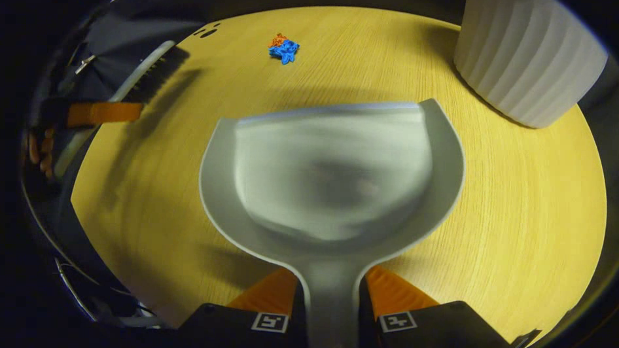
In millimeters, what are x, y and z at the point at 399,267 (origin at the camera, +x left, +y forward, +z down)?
(-66, 134, 81)

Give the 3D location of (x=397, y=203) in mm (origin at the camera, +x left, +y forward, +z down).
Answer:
(-67, 148, 26)

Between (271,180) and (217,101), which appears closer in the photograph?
(271,180)

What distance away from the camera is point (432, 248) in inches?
5.25

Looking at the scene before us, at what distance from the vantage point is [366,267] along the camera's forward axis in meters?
0.110

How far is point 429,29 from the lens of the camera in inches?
10.06

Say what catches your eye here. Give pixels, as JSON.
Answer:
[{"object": "white ribbed garbage bin", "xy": [526, 70]}]

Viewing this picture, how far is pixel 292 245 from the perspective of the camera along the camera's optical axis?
0.151 metres

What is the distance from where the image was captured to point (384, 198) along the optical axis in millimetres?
152

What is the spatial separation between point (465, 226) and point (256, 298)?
165 mm

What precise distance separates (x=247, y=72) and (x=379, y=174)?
24.4 cm

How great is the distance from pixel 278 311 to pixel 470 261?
0.496 ft

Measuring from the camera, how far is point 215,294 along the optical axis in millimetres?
151

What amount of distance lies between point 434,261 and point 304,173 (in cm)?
13.4

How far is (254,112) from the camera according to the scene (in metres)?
0.224

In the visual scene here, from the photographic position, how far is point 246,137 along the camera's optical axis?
7.64 inches

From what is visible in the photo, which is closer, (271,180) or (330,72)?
(271,180)

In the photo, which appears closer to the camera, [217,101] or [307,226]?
[307,226]
